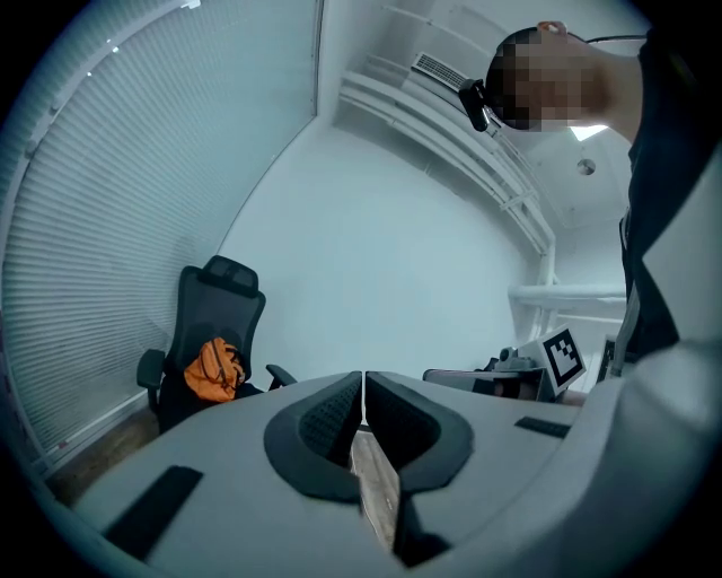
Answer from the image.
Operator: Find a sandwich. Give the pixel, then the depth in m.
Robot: Sandwich not found.
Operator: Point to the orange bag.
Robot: x=214, y=369
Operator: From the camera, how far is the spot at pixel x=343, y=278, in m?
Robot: Roughly 1.29 metres.
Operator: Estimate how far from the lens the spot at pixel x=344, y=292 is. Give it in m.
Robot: Roughly 1.29 metres.
